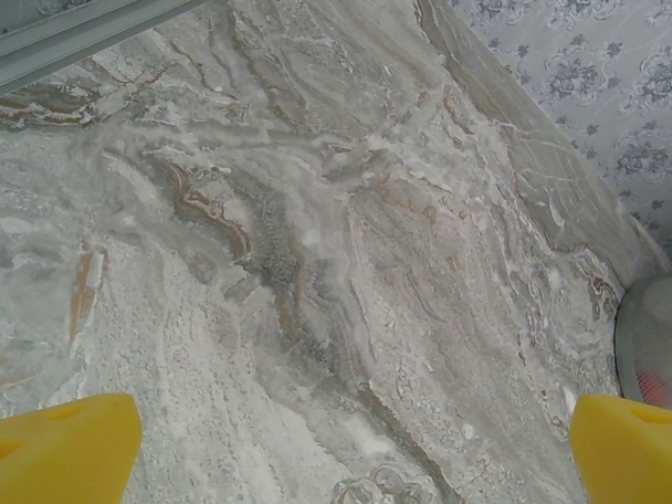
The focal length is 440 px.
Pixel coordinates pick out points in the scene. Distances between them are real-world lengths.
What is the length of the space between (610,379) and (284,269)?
316 mm

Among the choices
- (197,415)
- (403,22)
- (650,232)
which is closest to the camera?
(197,415)

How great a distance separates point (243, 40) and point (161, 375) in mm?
248

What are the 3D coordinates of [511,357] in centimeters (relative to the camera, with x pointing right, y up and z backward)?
(14.1, -8.5, -34.3)

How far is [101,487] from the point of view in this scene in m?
0.083

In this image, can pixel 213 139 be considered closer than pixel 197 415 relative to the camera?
No

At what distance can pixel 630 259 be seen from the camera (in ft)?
1.483

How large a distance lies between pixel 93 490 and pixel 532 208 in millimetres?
412

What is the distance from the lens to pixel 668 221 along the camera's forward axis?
48.5 centimetres

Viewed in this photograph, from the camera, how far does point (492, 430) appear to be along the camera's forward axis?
31.4 centimetres

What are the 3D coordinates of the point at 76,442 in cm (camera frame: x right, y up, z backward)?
(-4.5, -3.3, -7.6)

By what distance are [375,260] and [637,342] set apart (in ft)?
0.856

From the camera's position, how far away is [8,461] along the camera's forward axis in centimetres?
6.5

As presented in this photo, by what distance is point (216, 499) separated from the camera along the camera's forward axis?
23.0 cm

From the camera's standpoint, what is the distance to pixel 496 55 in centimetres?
48.1

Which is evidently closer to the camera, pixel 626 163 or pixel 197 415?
pixel 197 415

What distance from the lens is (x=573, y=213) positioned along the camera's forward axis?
17.06 inches

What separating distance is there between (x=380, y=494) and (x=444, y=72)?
14.49 inches

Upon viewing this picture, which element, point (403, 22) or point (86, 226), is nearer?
point (86, 226)

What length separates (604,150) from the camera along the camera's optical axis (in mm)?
478

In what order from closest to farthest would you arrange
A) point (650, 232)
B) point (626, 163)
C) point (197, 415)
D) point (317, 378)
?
point (197, 415)
point (317, 378)
point (626, 163)
point (650, 232)

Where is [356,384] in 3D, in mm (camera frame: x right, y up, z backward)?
(13, -86, -283)

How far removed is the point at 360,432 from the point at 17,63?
30.6cm
